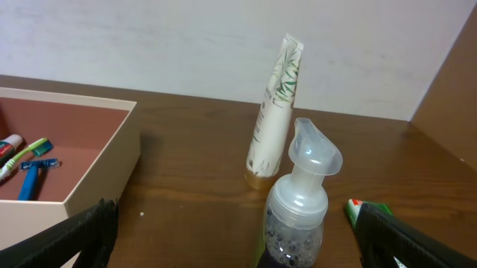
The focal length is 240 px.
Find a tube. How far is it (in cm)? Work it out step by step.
Pixel: (265, 152)
Endpoints: (256, 189), (294, 38)
Size in the image = √((294 − 256)² + (189 − 38)²) = 156 px
Actual size ≈ 20.8 cm
Distance = focal length × actual size ÷ size in the image = 240 × 20.8 ÷ 156 = 32.0 cm
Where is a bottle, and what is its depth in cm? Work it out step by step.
Pixel: (291, 237)
Endpoints: (271, 190), (327, 205)
Size in the image = √((327 − 271)² + (205 − 190)²) = 58 px
Actual size ≈ 4.1 cm
Distance = focal length × actual size ÷ size in the image = 240 × 4.1 ÷ 58 = 17.0 cm
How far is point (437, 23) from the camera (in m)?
0.55
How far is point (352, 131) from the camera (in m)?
0.56
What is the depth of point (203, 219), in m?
0.30
